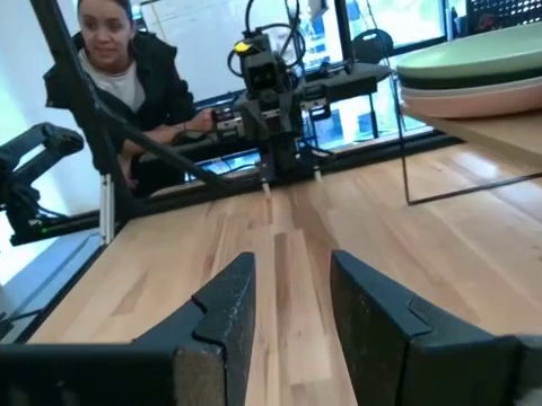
**Question:** What's the approach distance from the fingertips to the peach plate located at [536, 96]?
**Answer:** About 0.205 m, forward only.

**Question:** does the tool need to go right to center on the peach plate located at [536, 96]
**Answer:** yes

**Question:** Up or down in my own frame, to aim at the peach plate located at [536, 96]?
**Answer:** Go up.

